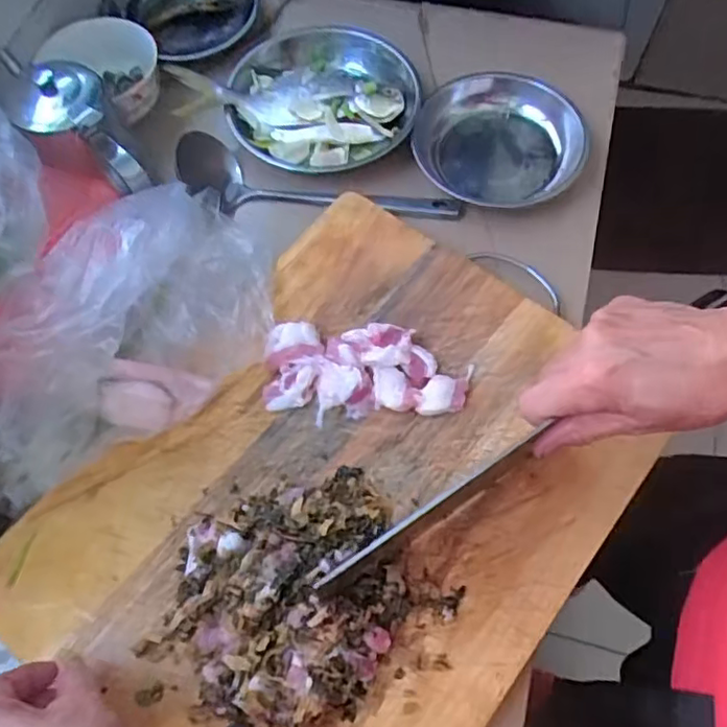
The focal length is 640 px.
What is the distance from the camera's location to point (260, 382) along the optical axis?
45.2 centimetres

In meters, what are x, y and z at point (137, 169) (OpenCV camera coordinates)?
(-0.165, -0.141, 0.463)

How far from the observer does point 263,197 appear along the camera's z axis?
540 millimetres

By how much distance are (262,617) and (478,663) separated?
0.13 m

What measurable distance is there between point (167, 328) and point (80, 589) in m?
0.17

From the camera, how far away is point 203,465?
1.410 ft

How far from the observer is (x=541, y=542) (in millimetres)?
403

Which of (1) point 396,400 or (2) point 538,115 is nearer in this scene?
(1) point 396,400

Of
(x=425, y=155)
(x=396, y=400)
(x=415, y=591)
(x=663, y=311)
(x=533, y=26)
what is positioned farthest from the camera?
(x=533, y=26)

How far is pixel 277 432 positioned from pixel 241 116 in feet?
0.94

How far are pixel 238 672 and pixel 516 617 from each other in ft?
0.55

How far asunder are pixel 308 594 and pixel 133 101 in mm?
418

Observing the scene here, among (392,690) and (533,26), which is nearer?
(392,690)

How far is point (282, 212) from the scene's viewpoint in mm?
542

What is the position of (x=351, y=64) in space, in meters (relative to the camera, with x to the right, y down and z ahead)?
(-0.011, -0.272, 0.578)

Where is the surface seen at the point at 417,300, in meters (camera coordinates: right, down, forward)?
(0.040, -0.047, 0.474)

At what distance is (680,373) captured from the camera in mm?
313

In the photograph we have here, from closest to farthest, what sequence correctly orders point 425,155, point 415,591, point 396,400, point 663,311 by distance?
point 663,311, point 415,591, point 396,400, point 425,155

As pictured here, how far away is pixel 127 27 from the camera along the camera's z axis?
553mm

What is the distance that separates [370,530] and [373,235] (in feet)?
0.74

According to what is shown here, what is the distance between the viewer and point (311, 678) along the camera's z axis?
355 millimetres

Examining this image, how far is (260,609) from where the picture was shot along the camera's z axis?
369 millimetres

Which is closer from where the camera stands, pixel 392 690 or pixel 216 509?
pixel 392 690
